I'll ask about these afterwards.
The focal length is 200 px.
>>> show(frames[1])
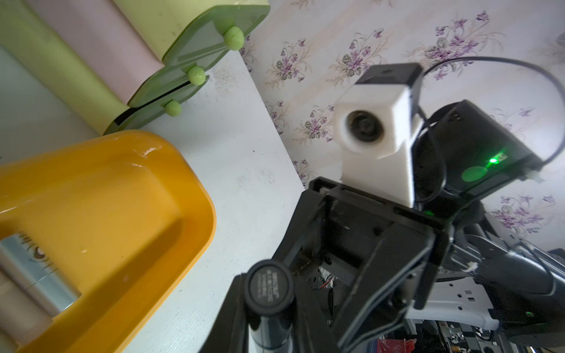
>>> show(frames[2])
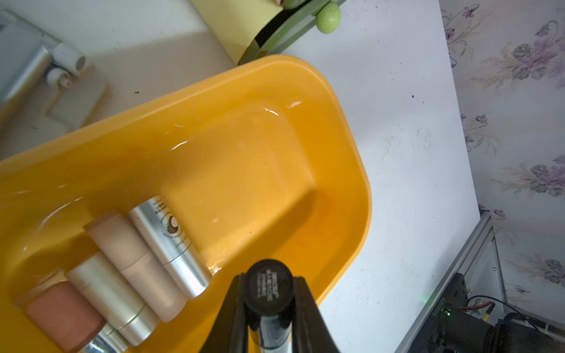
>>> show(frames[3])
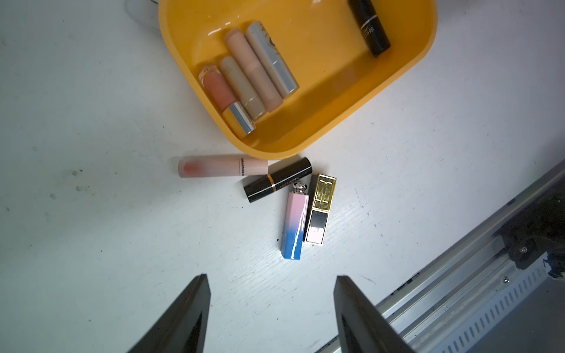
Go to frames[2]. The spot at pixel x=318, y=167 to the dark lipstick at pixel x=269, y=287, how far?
155 mm.

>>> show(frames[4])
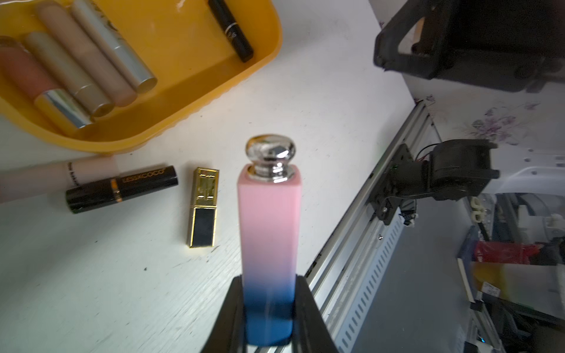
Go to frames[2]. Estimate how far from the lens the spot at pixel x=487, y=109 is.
448 mm.

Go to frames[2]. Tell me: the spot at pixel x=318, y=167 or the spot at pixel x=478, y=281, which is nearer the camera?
The spot at pixel x=318, y=167.

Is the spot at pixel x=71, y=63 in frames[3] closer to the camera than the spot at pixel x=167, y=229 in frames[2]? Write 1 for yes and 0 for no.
0

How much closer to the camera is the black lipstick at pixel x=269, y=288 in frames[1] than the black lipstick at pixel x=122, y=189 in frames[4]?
98 mm.

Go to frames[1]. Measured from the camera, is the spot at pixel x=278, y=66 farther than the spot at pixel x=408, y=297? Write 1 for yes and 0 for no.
1

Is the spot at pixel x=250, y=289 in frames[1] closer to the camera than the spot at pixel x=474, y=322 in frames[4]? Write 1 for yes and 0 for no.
1

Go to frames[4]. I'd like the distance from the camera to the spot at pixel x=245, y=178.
60 mm.

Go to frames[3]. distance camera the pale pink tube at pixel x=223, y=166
207 mm.

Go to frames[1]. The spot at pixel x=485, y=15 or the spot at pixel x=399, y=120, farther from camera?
The spot at pixel x=485, y=15.

